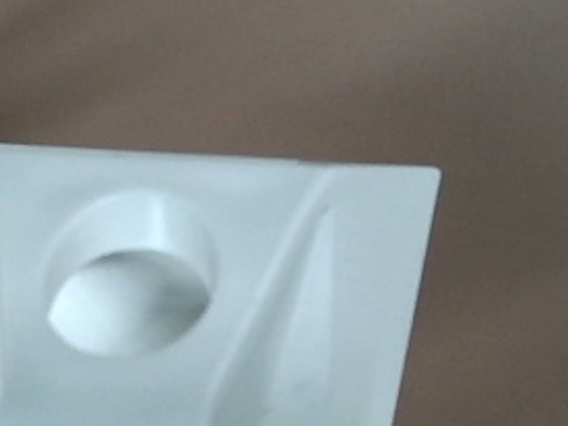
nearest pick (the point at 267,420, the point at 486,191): The point at 267,420.
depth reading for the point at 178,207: 11 cm.
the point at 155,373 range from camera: 10 cm.
